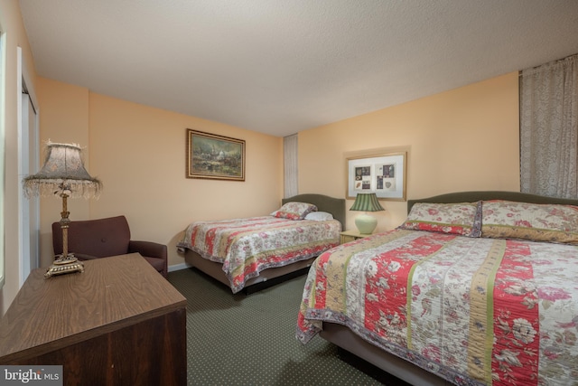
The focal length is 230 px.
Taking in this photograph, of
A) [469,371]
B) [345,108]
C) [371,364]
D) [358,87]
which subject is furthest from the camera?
[345,108]

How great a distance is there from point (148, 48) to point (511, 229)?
348cm

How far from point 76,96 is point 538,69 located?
4.94 meters

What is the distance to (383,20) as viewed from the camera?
1.65m

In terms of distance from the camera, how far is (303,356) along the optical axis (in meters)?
1.64

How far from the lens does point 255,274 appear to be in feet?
8.26

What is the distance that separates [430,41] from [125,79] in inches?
117

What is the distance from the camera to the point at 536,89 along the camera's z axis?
89.1 inches

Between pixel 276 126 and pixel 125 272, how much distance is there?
3448 millimetres

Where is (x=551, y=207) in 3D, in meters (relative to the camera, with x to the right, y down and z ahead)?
(2.23, 0.12, 1.94)

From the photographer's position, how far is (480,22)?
1659mm

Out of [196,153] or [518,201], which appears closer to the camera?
[518,201]

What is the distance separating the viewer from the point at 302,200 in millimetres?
4363

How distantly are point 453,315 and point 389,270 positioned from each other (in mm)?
337

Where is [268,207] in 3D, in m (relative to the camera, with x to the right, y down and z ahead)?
(-0.42, 0.30, 4.70)

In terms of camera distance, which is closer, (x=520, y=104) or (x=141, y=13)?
(x=141, y=13)

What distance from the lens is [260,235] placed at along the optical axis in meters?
2.67

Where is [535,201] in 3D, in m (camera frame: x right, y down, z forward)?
(2.38, 0.08, 2.21)

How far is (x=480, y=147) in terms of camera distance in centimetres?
258

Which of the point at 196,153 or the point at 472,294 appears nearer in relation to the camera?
the point at 472,294

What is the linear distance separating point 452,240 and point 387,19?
1.82 metres

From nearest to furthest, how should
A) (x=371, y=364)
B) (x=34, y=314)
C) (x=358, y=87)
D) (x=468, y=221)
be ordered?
(x=34, y=314) < (x=371, y=364) < (x=468, y=221) < (x=358, y=87)

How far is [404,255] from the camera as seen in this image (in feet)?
4.91
